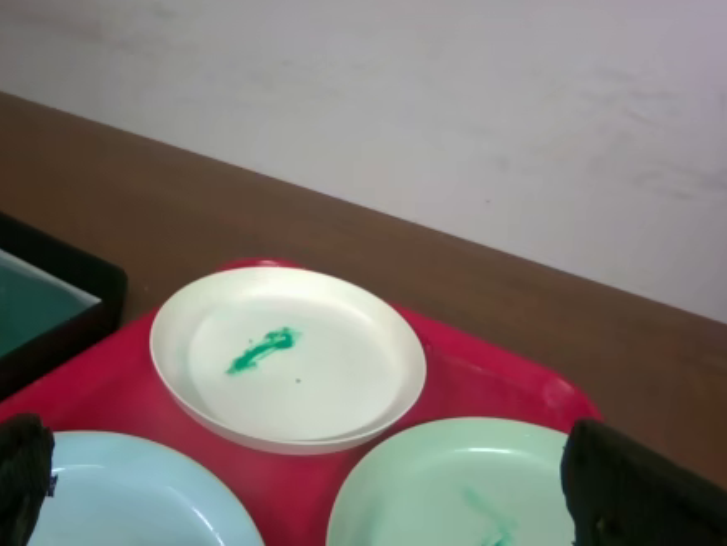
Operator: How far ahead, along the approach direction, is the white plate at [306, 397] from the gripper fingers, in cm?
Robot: 20.8
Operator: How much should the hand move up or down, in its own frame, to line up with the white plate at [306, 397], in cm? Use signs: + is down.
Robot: 16.6
